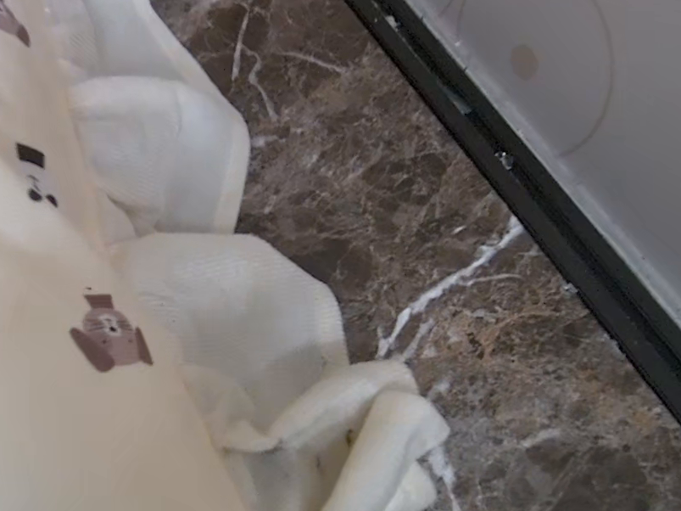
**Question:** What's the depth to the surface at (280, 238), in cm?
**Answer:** about 28.8 cm

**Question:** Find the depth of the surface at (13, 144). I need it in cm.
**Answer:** about 18.3 cm

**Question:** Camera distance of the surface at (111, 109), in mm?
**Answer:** about 260 mm

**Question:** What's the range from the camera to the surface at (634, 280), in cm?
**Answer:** about 34.2 cm

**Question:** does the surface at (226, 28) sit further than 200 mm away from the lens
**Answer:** yes

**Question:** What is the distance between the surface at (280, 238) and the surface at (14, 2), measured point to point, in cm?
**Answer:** about 15.7 cm

